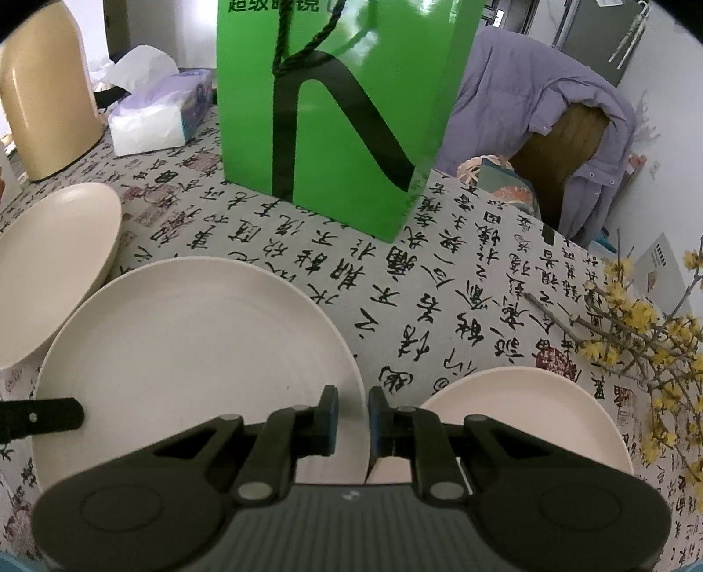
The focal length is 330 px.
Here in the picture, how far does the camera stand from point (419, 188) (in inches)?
10.51

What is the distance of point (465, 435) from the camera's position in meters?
0.08

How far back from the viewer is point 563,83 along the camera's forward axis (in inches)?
20.41

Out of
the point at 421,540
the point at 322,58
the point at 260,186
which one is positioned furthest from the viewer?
the point at 260,186

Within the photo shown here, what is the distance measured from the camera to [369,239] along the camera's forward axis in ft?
0.87

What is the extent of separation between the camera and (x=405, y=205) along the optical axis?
23.6 centimetres

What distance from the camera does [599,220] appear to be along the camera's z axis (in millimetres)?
700

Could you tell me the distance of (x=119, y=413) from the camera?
0.489ft

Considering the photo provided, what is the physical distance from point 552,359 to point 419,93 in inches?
8.55

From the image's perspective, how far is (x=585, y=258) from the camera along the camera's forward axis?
0.30 m

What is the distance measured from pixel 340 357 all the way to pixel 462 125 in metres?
0.78

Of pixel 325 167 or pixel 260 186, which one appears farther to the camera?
pixel 260 186

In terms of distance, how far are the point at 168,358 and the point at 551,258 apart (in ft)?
1.14

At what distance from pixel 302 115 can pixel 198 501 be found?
0.24m

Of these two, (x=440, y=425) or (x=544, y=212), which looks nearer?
(x=440, y=425)

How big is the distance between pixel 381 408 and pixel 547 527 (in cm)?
7.1

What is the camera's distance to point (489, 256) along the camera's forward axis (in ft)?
0.90

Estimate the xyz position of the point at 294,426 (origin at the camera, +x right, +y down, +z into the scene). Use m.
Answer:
(-0.016, 0.031, 0.088)

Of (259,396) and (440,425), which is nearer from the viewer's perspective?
(440,425)

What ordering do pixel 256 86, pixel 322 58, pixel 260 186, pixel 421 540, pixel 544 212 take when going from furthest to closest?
pixel 544 212 > pixel 260 186 > pixel 256 86 > pixel 322 58 > pixel 421 540

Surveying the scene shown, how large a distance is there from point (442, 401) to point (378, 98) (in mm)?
188

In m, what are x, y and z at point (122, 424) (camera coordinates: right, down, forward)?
(-0.132, 0.061, 0.147)

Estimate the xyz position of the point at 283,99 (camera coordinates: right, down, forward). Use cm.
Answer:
(-5.0, -16.0, 19.7)
